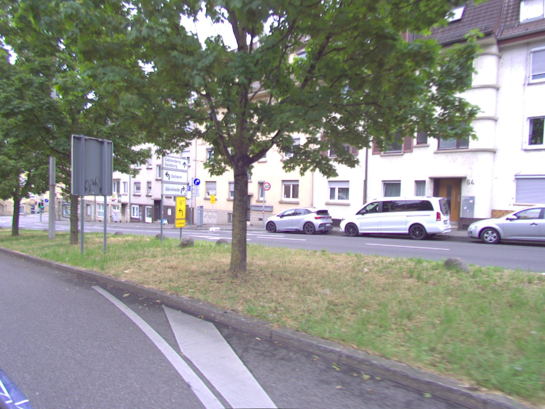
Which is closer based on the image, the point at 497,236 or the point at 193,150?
the point at 497,236

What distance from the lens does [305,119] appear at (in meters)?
4.53

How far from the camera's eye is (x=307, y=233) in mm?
19161

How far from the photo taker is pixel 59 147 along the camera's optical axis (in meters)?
12.0

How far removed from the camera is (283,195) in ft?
81.5

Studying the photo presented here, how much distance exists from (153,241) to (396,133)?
411 inches

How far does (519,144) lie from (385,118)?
1365 cm

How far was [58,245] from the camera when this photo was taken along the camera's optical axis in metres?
11.9

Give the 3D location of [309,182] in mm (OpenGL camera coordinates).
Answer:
(2509, 1457, -23239)

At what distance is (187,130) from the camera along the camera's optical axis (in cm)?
786

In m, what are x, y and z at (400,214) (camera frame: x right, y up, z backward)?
(5.88, -0.43, -15.79)

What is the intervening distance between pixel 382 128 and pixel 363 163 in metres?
0.81

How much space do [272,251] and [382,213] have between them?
324 inches

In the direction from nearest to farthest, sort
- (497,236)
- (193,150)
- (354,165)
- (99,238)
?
(354,165), (497,236), (99,238), (193,150)

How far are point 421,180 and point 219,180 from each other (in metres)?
16.5

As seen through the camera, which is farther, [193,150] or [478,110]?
[193,150]

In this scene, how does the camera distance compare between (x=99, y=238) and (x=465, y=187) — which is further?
(x=465, y=187)

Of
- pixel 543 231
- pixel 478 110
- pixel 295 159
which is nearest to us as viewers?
pixel 478 110

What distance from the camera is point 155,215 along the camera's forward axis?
36142 millimetres

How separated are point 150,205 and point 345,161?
109ft

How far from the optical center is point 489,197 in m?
16.8

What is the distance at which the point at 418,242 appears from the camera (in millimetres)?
13925

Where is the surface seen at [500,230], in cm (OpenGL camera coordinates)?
(875, -99, -1333)
